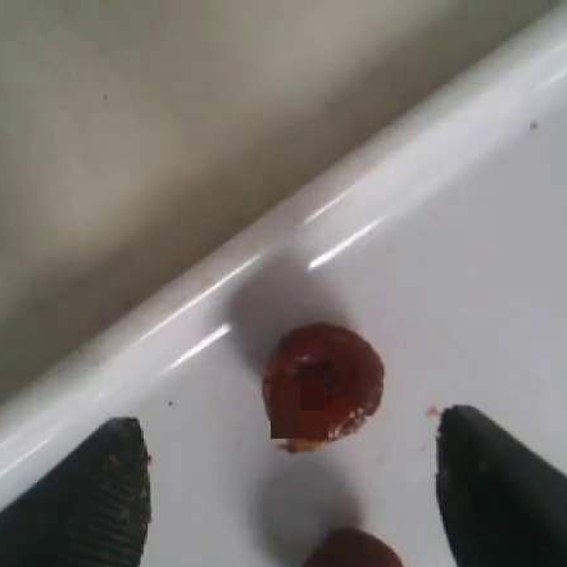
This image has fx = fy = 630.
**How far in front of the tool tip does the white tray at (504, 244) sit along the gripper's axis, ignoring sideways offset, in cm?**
Estimated 4.1 cm.

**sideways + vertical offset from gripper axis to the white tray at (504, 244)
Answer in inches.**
You'd move 2.0 in right and 1.2 in up.

